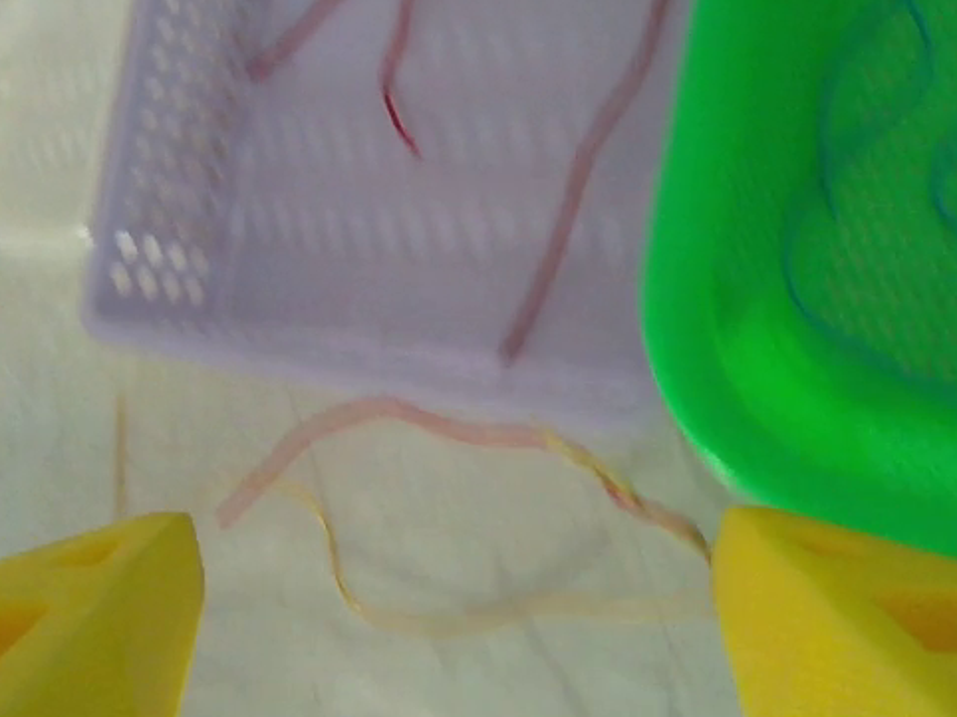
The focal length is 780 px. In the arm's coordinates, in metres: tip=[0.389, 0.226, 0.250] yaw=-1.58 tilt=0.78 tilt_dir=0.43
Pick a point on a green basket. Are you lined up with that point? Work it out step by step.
Green basket: pixel (862, 308)
Going straight down, the gripper lands at: (686, 471)
Error right in the picture ~ 0.067 m
Error up in the picture ~ 0.059 m
Picture right, in the arm's axes = (cos(yaw), sin(yaw)) = (cos(-1.58), sin(-1.58)) = (-0.009, -1.000)
Picture up, in the arm's axes = (-sin(yaw), cos(yaw)) = (1.000, -0.009)
Move = error right * picture right + error up * picture up = 0.067 * (-0.009, -1.000) + 0.059 * (1.000, -0.009) = (0.058, -0.068) m
New position = tip + move = (0.389, 0.226) + (0.058, -0.068) = (0.447, 0.158) m
Distance to move = sqrt(0.058**2 + (-0.068)**2) = 0.089 m
Lined up (within 0.02 m)? 0.089 >= 0.02, so no
